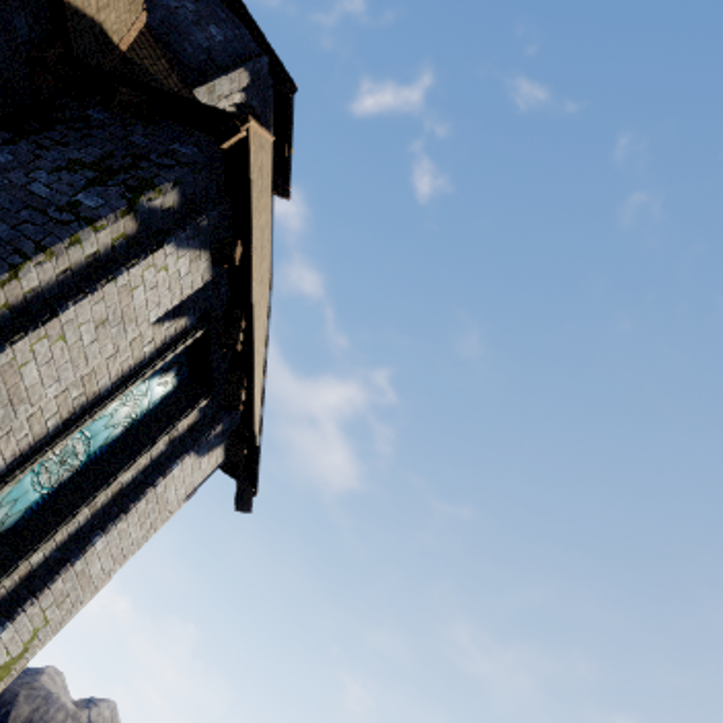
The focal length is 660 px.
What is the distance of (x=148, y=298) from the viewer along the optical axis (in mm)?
7308

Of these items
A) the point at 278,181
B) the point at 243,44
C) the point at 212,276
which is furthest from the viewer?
the point at 278,181

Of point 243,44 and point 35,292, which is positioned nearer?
point 35,292

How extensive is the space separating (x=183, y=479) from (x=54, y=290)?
4573 millimetres

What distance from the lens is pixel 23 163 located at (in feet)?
22.9

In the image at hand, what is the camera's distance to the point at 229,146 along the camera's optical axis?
280 inches

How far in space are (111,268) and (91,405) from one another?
1858 millimetres

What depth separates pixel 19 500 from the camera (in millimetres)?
7503

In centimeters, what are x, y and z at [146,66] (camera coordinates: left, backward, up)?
(368, -1034, 502)

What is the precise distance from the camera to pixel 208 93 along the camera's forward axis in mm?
12157

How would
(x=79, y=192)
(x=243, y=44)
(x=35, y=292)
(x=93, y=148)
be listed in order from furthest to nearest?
(x=243, y=44)
(x=93, y=148)
(x=79, y=192)
(x=35, y=292)

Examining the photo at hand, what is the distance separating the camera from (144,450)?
8.94m

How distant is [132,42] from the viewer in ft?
33.6

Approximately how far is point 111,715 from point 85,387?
5.97m

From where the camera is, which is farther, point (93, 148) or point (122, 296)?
point (93, 148)

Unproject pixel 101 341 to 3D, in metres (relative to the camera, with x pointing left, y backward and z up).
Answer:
(2.90, -6.92, 0.22)

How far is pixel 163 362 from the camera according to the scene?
831cm

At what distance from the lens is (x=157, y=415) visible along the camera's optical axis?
9.18 m

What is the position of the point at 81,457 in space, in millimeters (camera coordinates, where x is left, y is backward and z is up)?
(3647, -8168, -1214)

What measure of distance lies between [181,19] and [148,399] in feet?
26.9

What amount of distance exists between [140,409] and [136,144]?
11.8ft

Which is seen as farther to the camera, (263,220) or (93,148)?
(263,220)

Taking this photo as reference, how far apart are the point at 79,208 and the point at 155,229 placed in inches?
36.6
